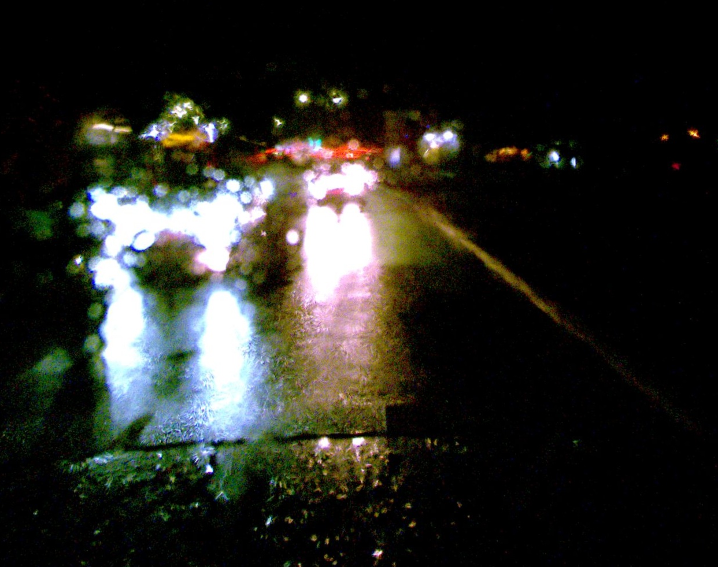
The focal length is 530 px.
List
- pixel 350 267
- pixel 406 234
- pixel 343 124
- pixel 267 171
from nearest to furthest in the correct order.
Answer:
pixel 350 267 → pixel 406 234 → pixel 267 171 → pixel 343 124

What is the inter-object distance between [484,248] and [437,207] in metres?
7.21

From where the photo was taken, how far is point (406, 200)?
1977 centimetres

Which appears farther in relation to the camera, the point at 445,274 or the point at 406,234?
the point at 406,234

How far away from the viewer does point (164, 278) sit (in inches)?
328

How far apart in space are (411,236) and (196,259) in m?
4.84

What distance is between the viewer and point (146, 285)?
820cm

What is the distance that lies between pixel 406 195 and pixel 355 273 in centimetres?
1391

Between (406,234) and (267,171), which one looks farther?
(267,171)

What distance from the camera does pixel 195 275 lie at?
8.46 m

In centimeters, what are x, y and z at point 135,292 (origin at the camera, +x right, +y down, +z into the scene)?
(-333, 10, 825)

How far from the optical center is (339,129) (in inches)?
2630

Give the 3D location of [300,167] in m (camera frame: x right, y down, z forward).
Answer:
(-8.60, -16.81, 76.26)

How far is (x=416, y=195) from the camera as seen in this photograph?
2144 cm

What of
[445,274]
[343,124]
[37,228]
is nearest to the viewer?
[37,228]

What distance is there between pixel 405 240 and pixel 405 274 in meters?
3.26

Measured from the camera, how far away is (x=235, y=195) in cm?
1010

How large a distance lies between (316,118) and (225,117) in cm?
1295

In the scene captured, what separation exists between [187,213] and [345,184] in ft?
40.5

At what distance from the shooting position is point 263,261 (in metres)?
9.40

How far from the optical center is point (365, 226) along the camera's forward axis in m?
13.5

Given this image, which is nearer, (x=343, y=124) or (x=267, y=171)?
(x=267, y=171)

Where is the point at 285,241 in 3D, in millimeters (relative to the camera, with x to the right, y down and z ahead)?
(-1582, -900, 11585)
